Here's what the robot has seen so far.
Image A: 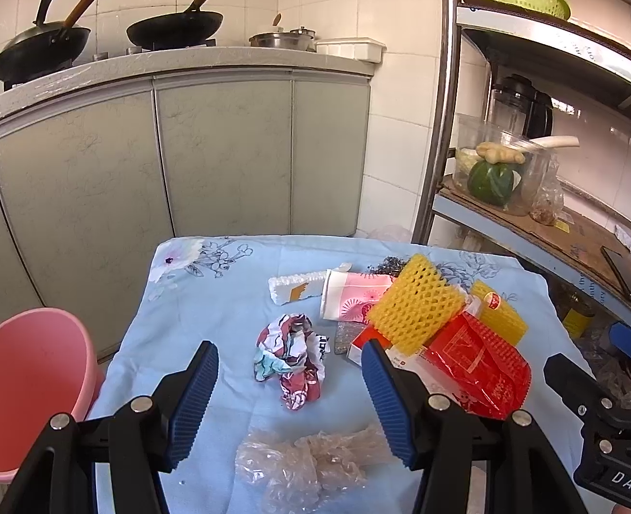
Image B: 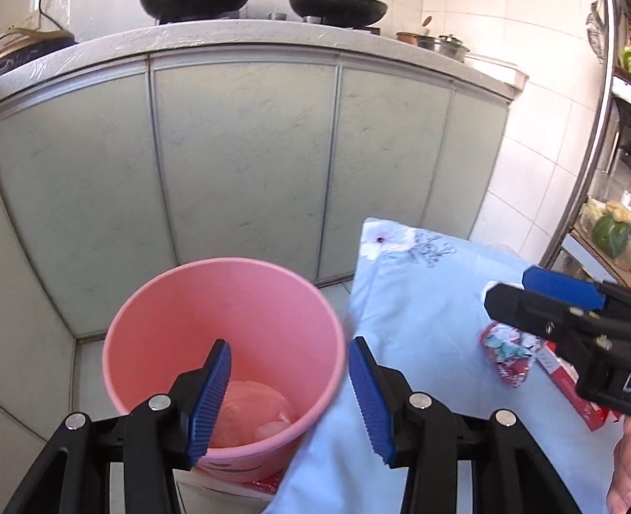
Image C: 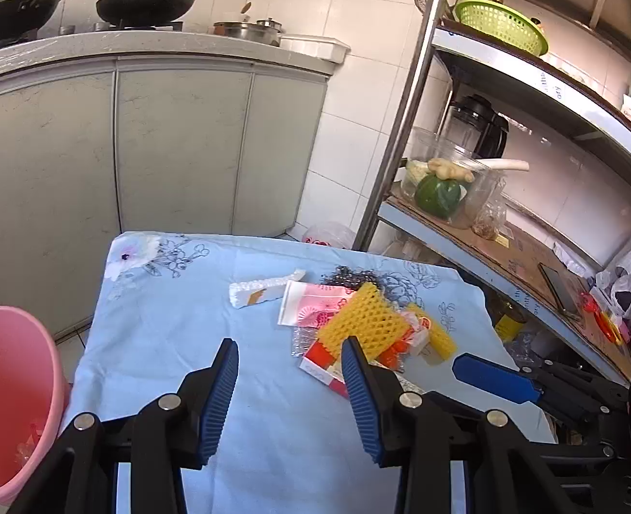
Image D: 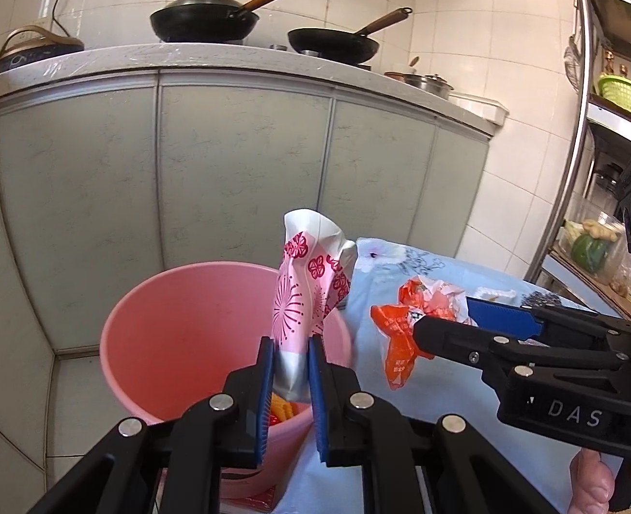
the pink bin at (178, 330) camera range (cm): 33
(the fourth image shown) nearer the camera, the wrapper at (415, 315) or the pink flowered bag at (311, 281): pink flowered bag
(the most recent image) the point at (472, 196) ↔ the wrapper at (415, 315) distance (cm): 119
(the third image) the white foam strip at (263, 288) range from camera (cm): 31
